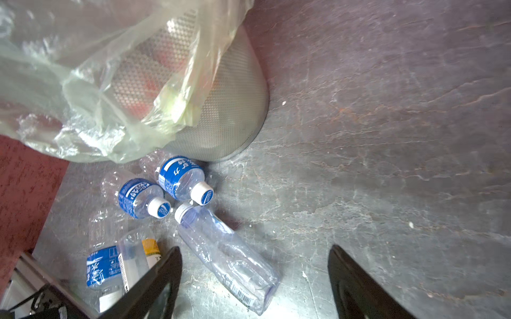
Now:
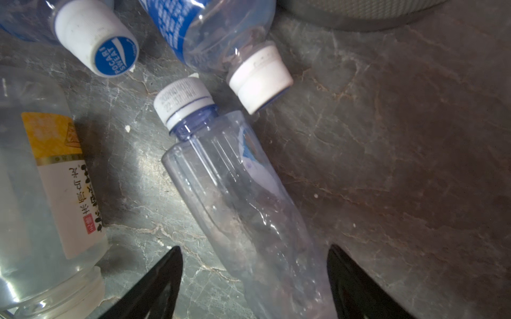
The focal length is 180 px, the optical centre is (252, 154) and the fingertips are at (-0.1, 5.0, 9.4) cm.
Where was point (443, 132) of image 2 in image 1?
[288, 167]
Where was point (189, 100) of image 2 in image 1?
[183, 210]
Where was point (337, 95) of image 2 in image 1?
[240, 178]
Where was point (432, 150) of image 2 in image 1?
[288, 177]
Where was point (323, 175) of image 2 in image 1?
[249, 214]
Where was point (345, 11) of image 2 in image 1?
[230, 150]
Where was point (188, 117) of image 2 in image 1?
[184, 216]
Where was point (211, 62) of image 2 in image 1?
[186, 196]
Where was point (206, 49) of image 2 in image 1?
[183, 193]
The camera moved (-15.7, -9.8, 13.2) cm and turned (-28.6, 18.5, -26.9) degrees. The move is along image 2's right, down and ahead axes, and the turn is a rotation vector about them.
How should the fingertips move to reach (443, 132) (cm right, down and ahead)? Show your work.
In image 1: (288, 167)
Lens distortion: small
With the camera's turn undone = (288, 167) rotated by (28.6, -18.5, 26.9) degrees = (243, 78)
Disparity in x = 243 − 443 = -200 px
Pixels from centre = 243 − 252 = -9 px
Depth = (focal length × move right − pixels from centre × move ahead) / disparity = (180 × (-15.7) − (-9) × 13.2) / (-200) = (-2826 − (-118.8)) / (-200) = -2707.2 / (-200) = 13.5 cm
Right of the camera = (x − centre x) × depth / focal length = (443 − 252) × 13.5 / 180 = 14.3 cm
Down from the camera = (y − centre y) × depth / focal length = (132 − 154) × 13.5 / 180 = -1.6 cm
Offset = (right, down, depth) − fingertips = (14.3, -1.6, 13.5) − (-0.1, 5.0, 9.4) = (14.4, -6.6, 4.1) cm
Between the fingers? no
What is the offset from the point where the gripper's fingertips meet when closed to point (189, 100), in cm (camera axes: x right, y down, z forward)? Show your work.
In image 1: (183, 210)
Lens distortion: small
With the camera's turn undone = (183, 210) rotated by (28.6, -18.5, 26.9) degrees = (102, 59)
Disparity in x = 102 − 189 = -87 px
Pixels from centre = 102 − 252 = -150 px
Depth = (focal length × move right − pixels from centre × move ahead) / disparity = (180 × (-15.7) − (-150) × 13.2) / (-87) = (-2826 − (-1980)) / (-87) = -846 / (-87) = 9.7 cm
Right of the camera = (x − centre x) × depth / focal length = (189 − 252) × 9.7 / 180 = -3.4 cm
Down from the camera = (y − centre y) × depth / focal length = (100 − 154) × 9.7 / 180 = -2.9 cm
Offset = (right, down, depth) − fingertips = (-3.4, -2.9, 9.7) − (-0.1, 5.0, 9.4) = (-3.3, -7.9, 0.3) cm
Between the fingers? no
